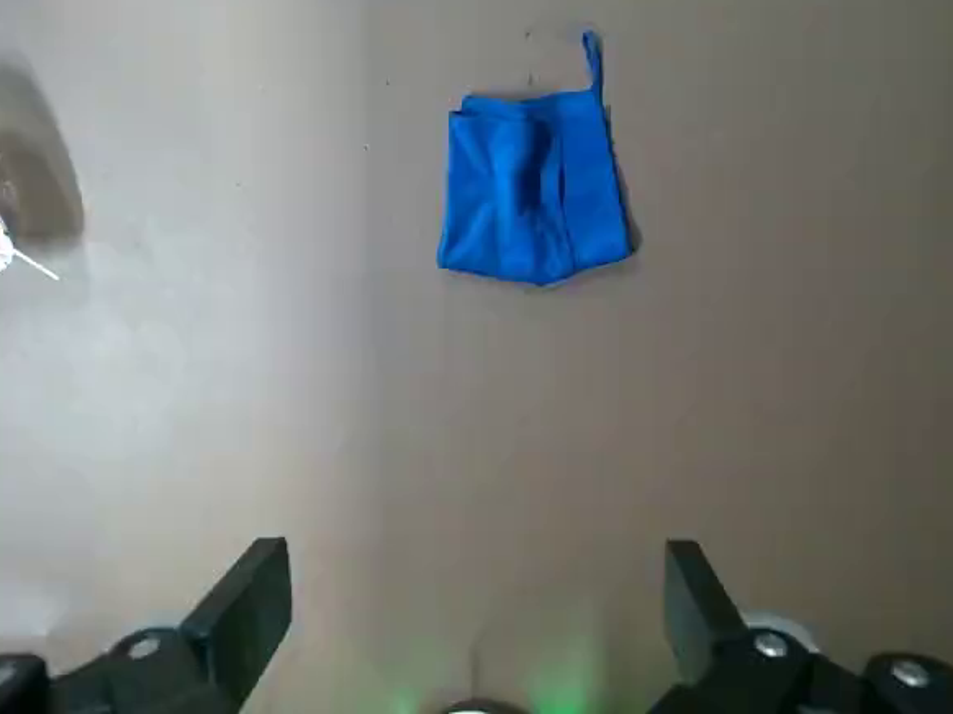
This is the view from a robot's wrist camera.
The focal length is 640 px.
How should I move, left or right, to get my gripper in line with the cloth seen at (x=534, y=210)? right
Give the along-axis distance from the fingertip plane to the cloth seen at (x=534, y=210). In centimetres, please. Roughly is fine. Don't use digits. thirty-nine centimetres
Self-check: in my camera frame, up or down to aim at the cloth seen at (x=534, y=210)? up
